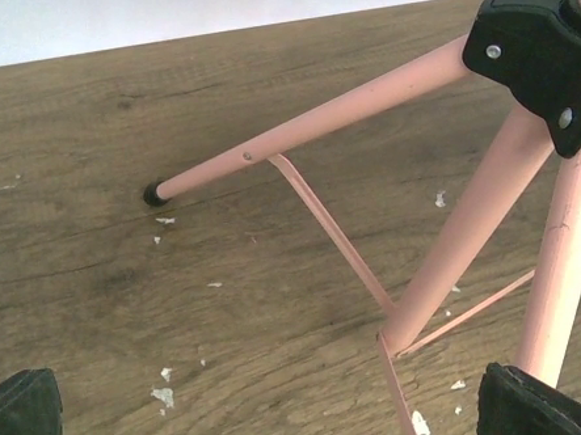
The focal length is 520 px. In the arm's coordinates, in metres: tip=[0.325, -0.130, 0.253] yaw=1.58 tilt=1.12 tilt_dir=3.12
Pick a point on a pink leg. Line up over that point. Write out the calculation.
Pink leg: at (521, 147)
Going straight down, the gripper lands: below the picture
Error right in the picture: about 0.092 m
Error up in the picture: about 0.099 m
Picture right, in the arm's axes = (cos(yaw), sin(yaw)) = (cos(1.58), sin(1.58)) = (-0.009, 1.000)
Picture up, in the arm's axes = (-sin(yaw), cos(yaw)) = (-1.000, -0.009)
Move = error right * picture right + error up * picture up = 0.092 * (-0.009, 1.000) + 0.099 * (-1.000, -0.009) = (-0.100, 0.091) m
Target = tip + move = (0.325, -0.130) + (-0.100, 0.091) = (0.225, -0.039) m
Length of the move = sqrt((-0.100)^2 + 0.091^2) = 0.135 m
Lined up before moving (within 0.02 m)? 0.135 >= 0.02, so no
